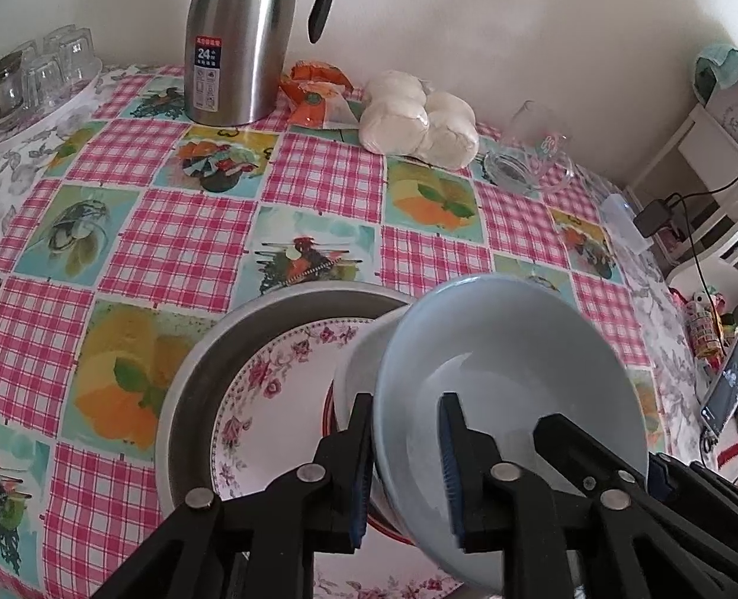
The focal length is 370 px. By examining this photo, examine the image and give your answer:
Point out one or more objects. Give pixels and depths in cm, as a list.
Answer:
- floral plate (270, 396): 20.5 cm
- metal basin (199, 378): 17.7 cm

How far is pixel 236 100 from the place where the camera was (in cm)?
35.8

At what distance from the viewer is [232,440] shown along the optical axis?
0.176 meters

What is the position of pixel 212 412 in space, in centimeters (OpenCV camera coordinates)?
(-8.3, 5.8, 17.1)

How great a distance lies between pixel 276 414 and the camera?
20.3 centimetres

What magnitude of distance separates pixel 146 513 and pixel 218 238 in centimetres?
22.7

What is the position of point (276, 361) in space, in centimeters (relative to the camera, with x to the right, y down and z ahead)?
(-5.5, 3.6, 20.6)

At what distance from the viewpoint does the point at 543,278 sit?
380 millimetres

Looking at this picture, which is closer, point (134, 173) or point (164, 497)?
point (164, 497)

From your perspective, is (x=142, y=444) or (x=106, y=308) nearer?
(x=142, y=444)

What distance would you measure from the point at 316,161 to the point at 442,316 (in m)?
0.311

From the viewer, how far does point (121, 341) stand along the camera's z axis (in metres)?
0.229

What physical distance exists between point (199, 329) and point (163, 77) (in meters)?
0.433

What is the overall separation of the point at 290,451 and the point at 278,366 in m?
0.051

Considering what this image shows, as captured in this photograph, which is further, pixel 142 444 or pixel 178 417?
pixel 142 444

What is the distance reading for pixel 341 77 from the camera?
0.435m

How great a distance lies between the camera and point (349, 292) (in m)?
0.238

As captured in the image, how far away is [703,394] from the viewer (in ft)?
1.208
